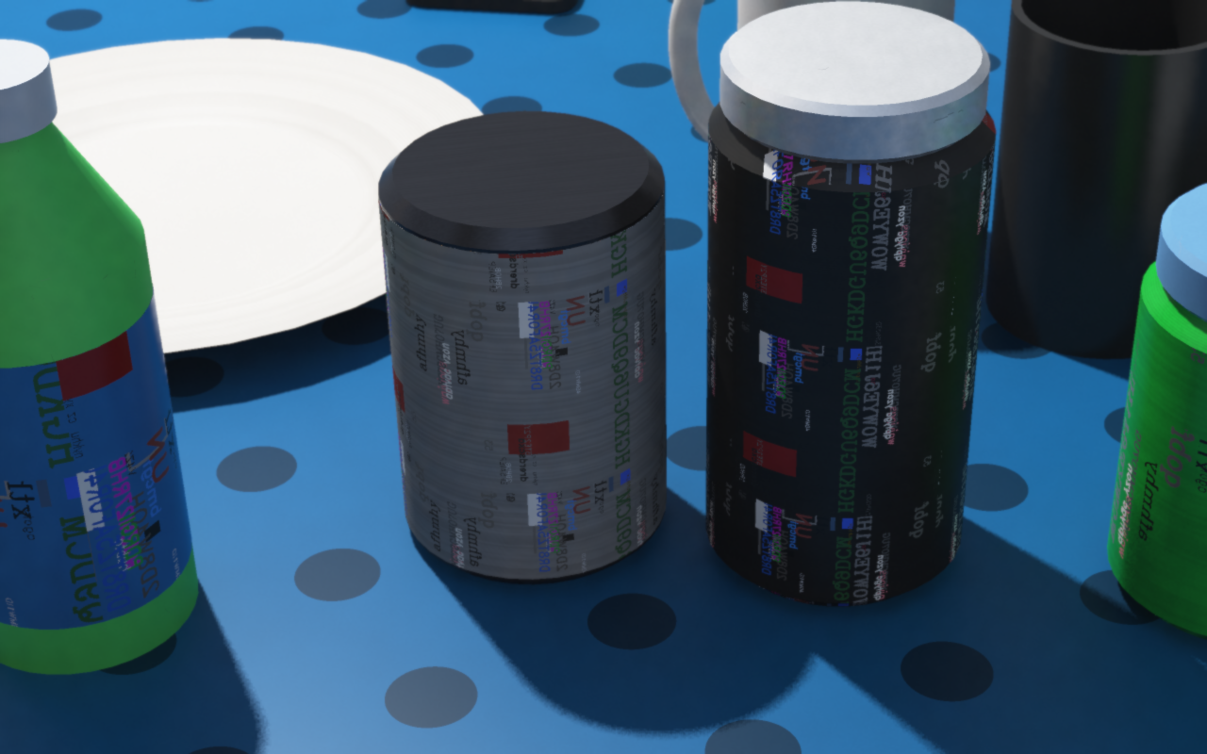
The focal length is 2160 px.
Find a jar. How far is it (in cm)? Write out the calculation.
Location: (844, 297)
Opposite edges: (707, 303), (981, 305)
Size in the image = √((981 - 707)² + (305 - 303)²) = 274 px
Real size ≈ 6.8 cm
Depth = focal length × real size / size in the image = 2160 × 6.8 / 274 = 53.6 cm
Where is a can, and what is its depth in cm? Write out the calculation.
Location: (528, 342)
Opposite edges: (521, 111), (523, 583)
Size in the image = √((523 - 521)² + (583 - 111)²) = 472 px
Real size ≈ 12.7 cm
Depth = focal length × real size / size in the image = 2160 × 12.7 / 472 = 58.1 cm
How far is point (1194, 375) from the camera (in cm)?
52.1
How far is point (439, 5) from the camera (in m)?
0.921
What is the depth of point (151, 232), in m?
0.752
